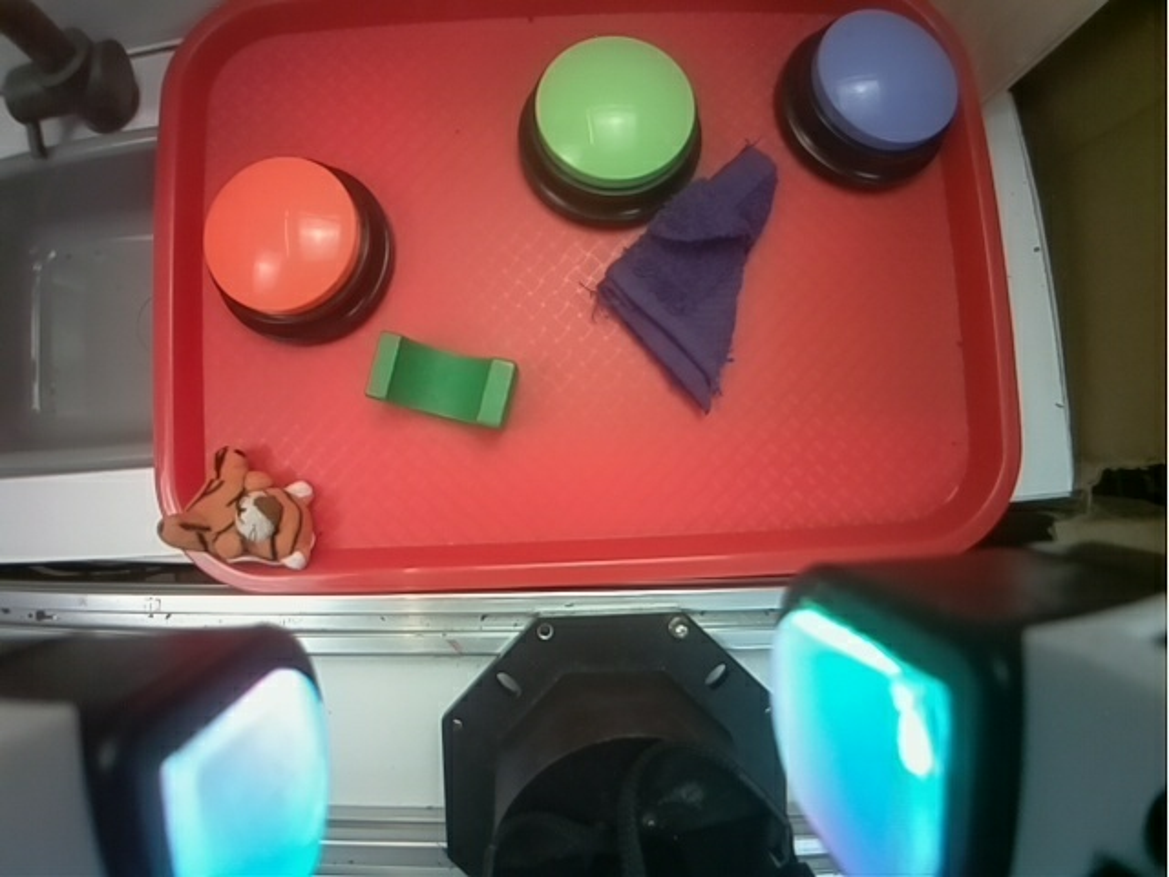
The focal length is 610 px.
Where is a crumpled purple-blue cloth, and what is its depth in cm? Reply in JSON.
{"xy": [704, 276], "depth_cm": 27.8}
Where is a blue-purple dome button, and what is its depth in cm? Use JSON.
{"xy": [881, 84], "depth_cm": 26.6}
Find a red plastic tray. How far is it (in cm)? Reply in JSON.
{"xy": [877, 457], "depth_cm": 29.0}
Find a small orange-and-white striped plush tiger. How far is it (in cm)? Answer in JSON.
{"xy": [242, 514], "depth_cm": 25.9}
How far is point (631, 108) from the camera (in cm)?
25.8
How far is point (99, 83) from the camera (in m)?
0.277
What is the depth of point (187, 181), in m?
0.283
